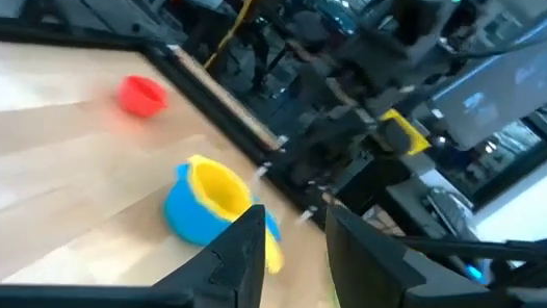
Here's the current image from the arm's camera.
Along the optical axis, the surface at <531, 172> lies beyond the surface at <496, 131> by 173 centimetres.
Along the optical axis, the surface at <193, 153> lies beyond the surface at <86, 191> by 18 centimetres.
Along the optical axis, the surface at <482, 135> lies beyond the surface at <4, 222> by 90 centimetres.
